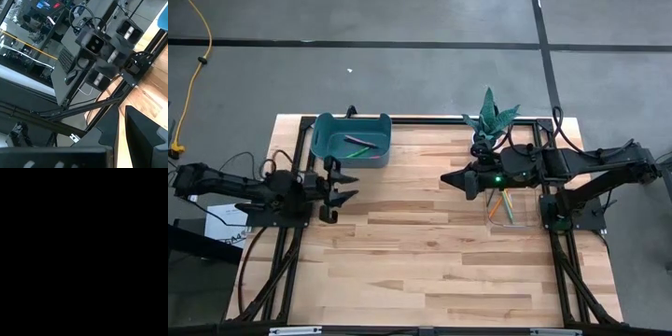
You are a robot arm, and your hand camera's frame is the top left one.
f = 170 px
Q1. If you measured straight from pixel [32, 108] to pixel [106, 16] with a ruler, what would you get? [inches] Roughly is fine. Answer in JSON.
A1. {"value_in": 102}

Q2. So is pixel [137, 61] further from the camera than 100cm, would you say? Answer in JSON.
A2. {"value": false}

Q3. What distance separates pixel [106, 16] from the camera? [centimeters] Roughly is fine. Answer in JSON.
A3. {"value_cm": 99}

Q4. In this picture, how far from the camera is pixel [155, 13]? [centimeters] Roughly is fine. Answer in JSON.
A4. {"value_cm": 229}

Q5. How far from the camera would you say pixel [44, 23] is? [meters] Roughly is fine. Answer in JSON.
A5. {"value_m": 3.59}

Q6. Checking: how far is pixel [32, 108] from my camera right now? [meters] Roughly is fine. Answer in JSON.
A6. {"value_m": 3.19}

